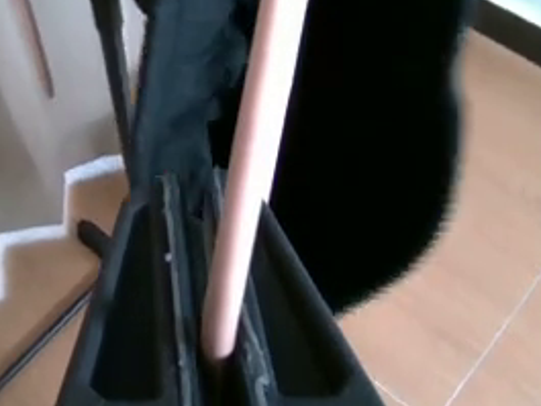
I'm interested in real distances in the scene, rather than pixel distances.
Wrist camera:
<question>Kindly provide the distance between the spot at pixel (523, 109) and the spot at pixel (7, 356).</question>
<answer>1.22m.</answer>
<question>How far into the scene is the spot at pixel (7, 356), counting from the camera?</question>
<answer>1.21m.</answer>
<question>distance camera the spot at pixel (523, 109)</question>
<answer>1.60m.</answer>
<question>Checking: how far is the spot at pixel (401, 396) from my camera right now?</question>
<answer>1.26m.</answer>
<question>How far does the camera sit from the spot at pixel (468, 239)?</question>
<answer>1.43m.</answer>
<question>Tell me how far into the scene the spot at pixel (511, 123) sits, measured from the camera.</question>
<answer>1.58m.</answer>
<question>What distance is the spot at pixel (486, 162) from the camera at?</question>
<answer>1.53m.</answer>
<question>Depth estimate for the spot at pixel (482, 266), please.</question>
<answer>1.41m.</answer>
